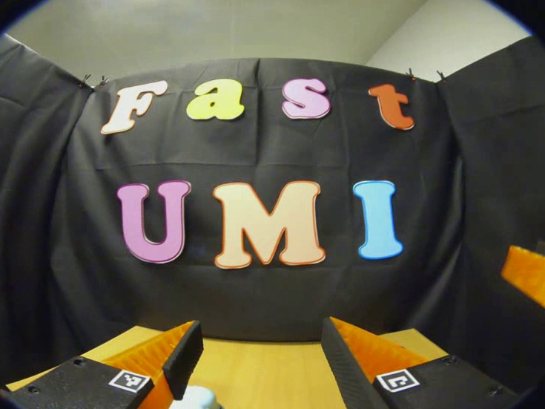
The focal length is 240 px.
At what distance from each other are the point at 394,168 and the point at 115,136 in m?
1.070

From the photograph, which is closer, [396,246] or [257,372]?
[257,372]

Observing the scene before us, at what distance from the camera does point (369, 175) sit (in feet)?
2.477

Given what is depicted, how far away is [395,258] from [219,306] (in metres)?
0.612

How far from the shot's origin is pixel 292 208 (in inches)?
28.19

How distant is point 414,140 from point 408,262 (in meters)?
0.516

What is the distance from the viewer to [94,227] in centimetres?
73.1

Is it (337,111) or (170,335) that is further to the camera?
(337,111)

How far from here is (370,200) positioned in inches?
28.74

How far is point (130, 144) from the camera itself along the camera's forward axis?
76.2 centimetres

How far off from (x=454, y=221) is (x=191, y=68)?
1.260m

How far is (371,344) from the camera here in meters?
0.099

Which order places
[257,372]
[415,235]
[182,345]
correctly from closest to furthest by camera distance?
[182,345] → [257,372] → [415,235]

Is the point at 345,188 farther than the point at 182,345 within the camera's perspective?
Yes

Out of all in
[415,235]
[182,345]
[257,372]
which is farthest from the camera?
[415,235]

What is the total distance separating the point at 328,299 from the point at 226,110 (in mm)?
812

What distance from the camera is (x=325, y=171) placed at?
753 mm

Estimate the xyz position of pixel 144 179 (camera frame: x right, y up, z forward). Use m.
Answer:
(-0.446, 0.108, 0.741)

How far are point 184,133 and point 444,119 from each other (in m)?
1.057

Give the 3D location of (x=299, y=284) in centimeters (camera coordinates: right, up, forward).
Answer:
(8.7, -28.0, 69.2)

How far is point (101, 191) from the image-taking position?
29.27 inches

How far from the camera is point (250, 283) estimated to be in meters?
0.697

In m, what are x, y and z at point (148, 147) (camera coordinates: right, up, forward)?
(-0.445, 0.245, 0.758)
